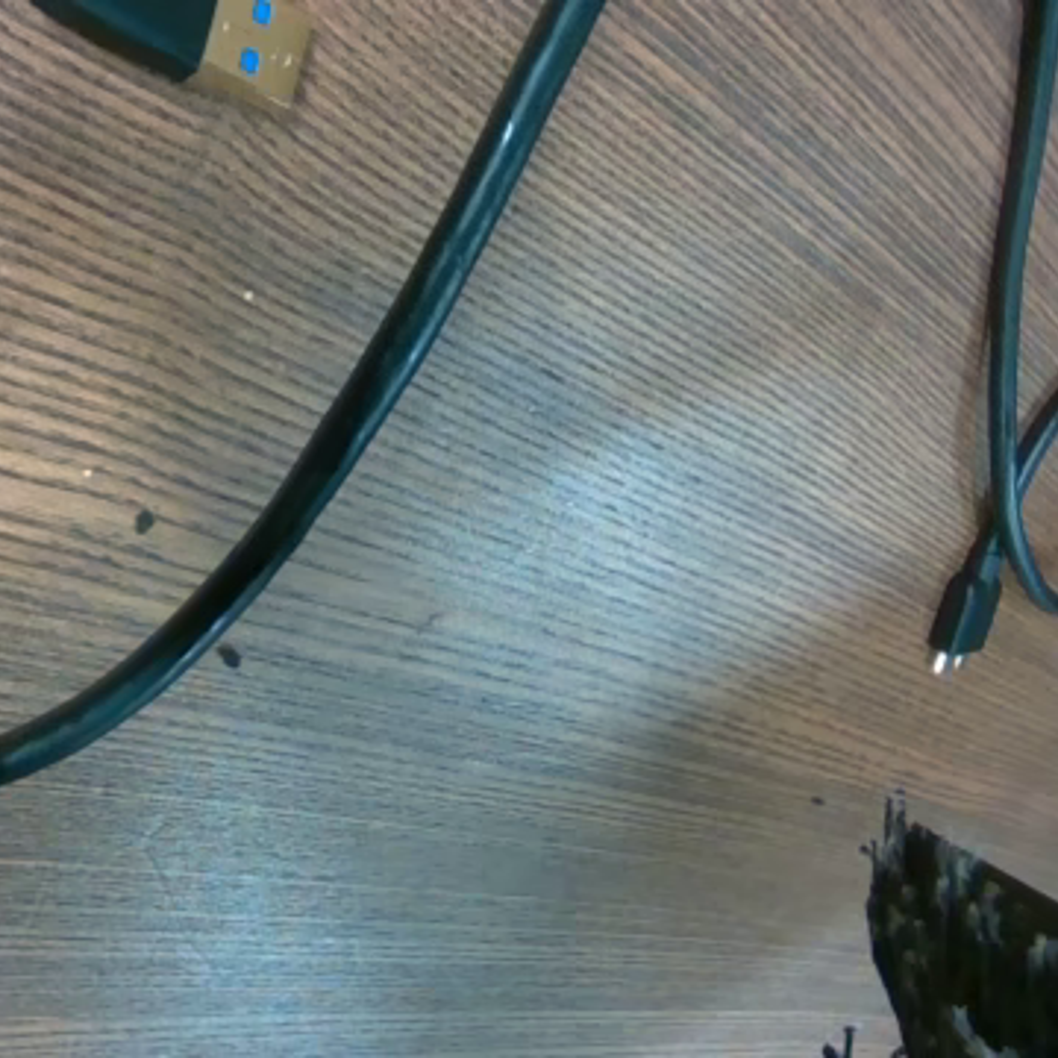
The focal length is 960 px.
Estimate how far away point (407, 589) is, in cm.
16.5
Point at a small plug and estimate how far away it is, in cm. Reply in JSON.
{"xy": [968, 612], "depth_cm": 24.6}
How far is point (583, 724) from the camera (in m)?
0.20
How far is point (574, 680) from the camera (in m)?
0.20
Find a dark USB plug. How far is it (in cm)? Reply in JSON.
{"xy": [230, 45], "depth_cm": 11.2}
